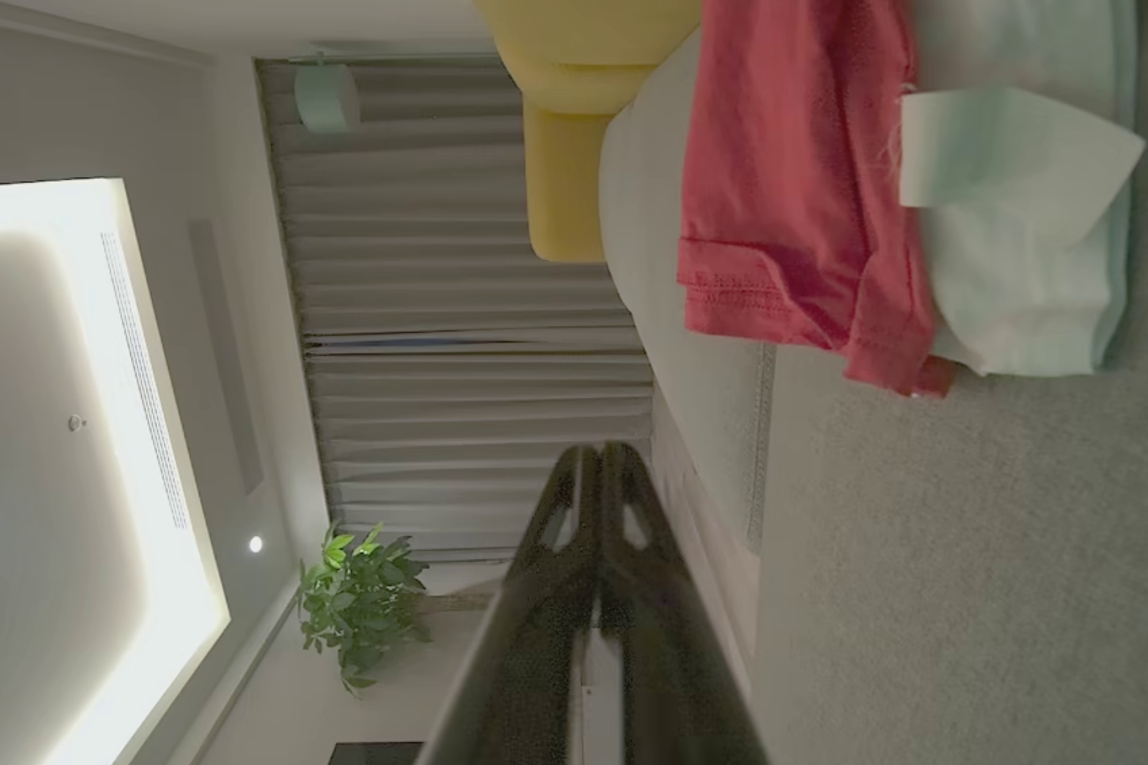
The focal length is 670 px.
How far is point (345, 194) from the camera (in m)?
3.56
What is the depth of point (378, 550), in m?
3.51
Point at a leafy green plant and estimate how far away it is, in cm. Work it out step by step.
Location: (359, 589)
Edge pixels: (306, 644), (413, 560)
Span in pixels = sqrt((413 - 306)^2 + (644 - 560)^2) = 136 px
Real span ≈ 74.5 cm
Distance from the camera = focal length * real span / span in pixels = 670 * 74.5 / 136 = 367.0 cm
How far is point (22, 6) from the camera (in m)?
2.01
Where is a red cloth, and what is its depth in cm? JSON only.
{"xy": [799, 253], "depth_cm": 21.3}
